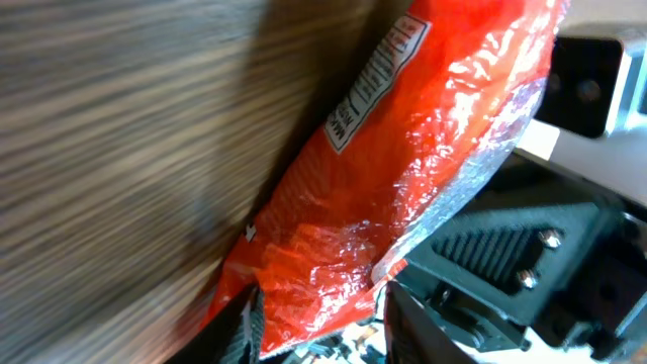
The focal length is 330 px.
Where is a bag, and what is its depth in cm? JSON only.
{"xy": [411, 143], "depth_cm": 7.6}
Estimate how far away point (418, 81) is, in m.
0.072
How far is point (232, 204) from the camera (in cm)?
8.0
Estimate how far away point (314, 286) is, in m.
0.091
